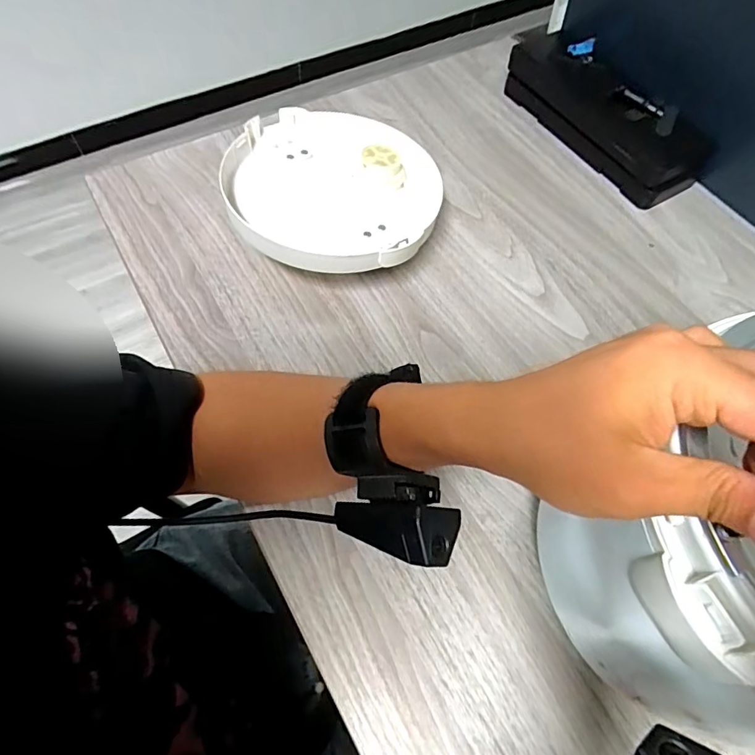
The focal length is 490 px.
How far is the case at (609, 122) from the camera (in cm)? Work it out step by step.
Edges: (519, 41), (690, 187)
Actual size ≈ 25.6 cm
Size in the image = √((690 − 519)² + (187 − 41)²) = 225 px
Depth = focal length × actual size ÷ size in the image = 490 × 25.6 ÷ 225 = 55.8 cm
